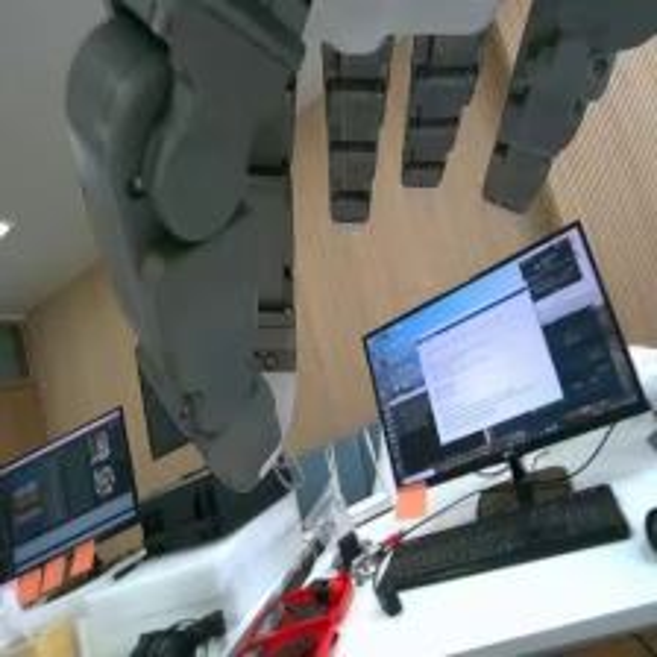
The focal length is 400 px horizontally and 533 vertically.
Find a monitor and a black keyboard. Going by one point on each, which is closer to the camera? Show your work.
Monitor: pixel (529, 353), depth ≈ 88.5 cm
Black keyboard: pixel (591, 517), depth ≈ 67.8 cm
Depths: 67.8 < 88.5
Closer: black keyboard
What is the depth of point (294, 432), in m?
3.06
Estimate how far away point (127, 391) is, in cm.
357.2
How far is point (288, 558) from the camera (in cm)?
118.4
